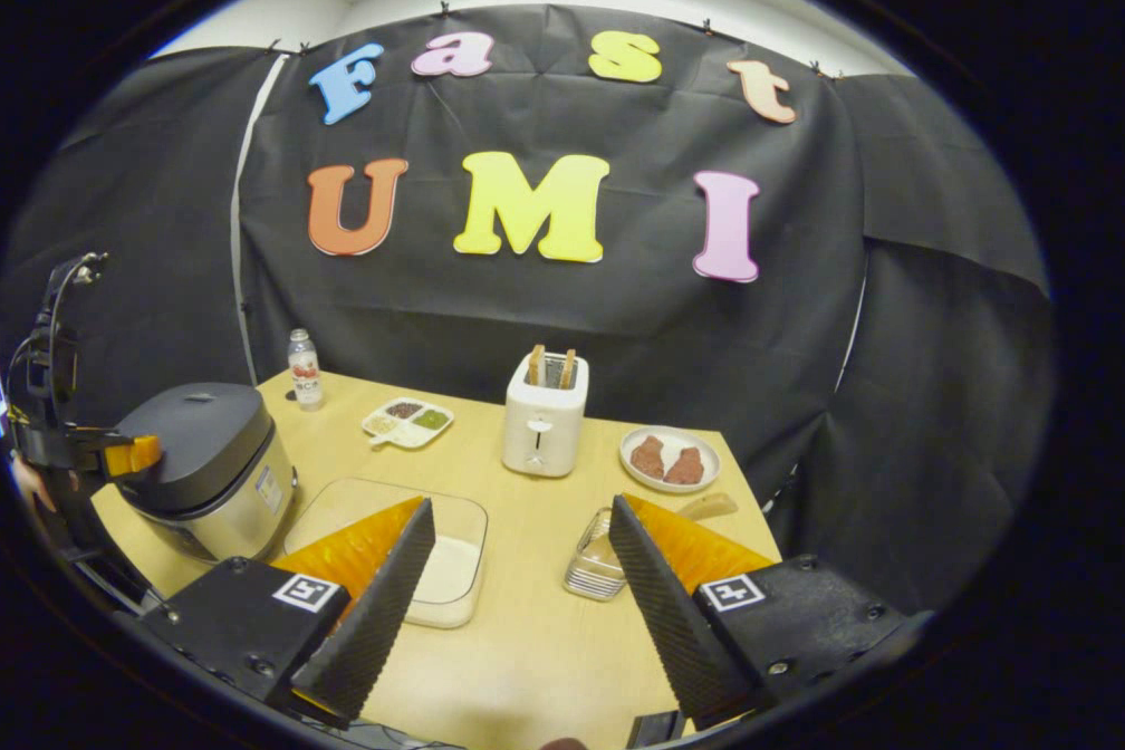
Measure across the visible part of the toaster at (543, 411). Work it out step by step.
Physical size ≈ 11.9 cm
Endpoints: (506, 408), (582, 416)
Size in the image = sqrt((582 - 506)^2 + (416 - 408)^2) = 76 px
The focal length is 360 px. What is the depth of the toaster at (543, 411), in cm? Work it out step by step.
Depth = focal length * physical size / size in the image = 360 * 11.9 / 76 = 56.4 cm
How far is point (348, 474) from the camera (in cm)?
53.3
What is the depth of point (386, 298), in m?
0.895
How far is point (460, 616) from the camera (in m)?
0.291
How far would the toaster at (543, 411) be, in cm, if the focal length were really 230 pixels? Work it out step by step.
Depth = focal length * physical size / size in the image = 230 * 11.9 / 76 = 36.0 cm
